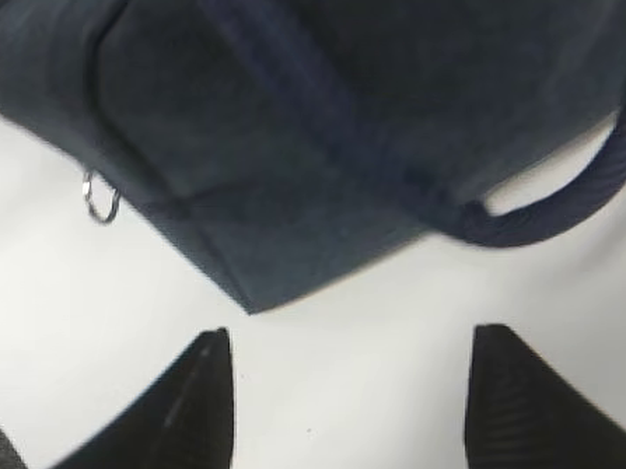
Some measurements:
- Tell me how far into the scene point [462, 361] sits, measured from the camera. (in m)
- 0.292 m
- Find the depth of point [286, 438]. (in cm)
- 29.5 cm
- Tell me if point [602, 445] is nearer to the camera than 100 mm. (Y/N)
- Y
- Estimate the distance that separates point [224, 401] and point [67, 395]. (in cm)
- 22.3 cm
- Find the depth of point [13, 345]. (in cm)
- 32.6 cm
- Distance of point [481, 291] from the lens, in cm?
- 30.4 cm
